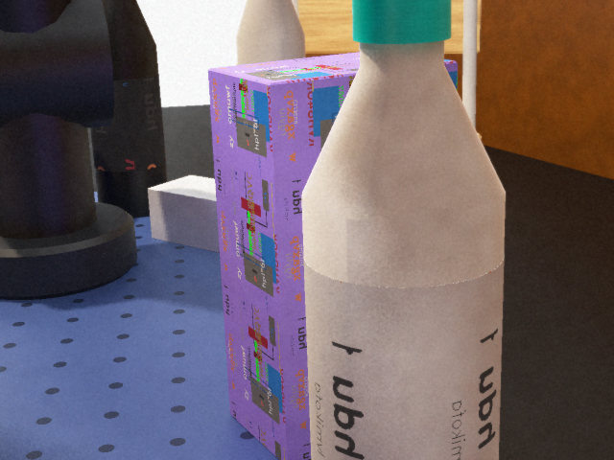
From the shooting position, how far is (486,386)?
0.31 m

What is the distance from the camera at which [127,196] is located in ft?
2.62

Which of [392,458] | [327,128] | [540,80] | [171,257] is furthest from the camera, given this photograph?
[540,80]

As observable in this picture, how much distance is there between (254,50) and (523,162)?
119.07 inches

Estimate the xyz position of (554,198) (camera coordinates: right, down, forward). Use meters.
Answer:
(0.823, -0.103, 3.205)

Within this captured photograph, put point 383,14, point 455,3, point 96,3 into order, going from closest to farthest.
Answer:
point 383,14 < point 96,3 < point 455,3

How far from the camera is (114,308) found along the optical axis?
0.61 m

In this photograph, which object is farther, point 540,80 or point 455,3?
point 540,80

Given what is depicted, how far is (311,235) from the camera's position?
30.1cm

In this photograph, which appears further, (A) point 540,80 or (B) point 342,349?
(A) point 540,80

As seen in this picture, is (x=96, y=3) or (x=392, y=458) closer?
(x=392, y=458)

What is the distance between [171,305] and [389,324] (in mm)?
341

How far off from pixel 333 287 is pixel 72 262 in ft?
1.21

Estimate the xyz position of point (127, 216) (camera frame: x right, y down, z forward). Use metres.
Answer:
(-0.127, -0.010, 0.684)

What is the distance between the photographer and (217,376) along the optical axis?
1.679ft

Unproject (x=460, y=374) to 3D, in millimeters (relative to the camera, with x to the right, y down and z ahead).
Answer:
(47, 45, 298)

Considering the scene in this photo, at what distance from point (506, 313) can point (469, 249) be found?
2042 mm

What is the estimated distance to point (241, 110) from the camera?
1.304 ft

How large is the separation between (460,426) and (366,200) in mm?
80

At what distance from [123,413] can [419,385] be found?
22.3 centimetres

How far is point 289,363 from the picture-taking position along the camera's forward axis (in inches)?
16.05

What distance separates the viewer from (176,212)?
72.5cm

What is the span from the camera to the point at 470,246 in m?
0.29
